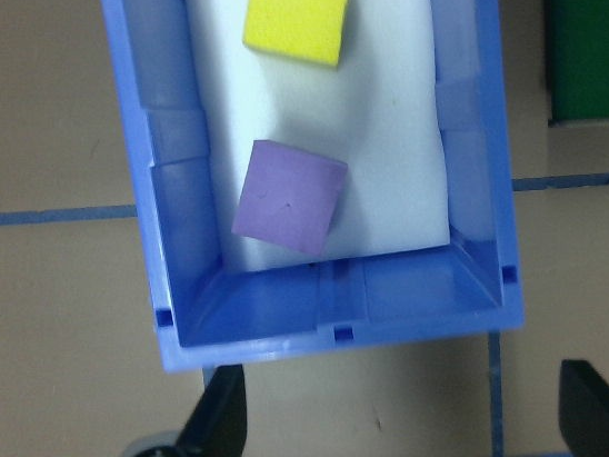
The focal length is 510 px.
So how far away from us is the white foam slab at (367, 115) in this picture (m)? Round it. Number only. 0.31
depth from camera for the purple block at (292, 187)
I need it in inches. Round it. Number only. 11
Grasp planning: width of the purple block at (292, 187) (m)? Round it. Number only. 0.05
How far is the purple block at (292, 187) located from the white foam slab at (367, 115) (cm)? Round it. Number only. 7
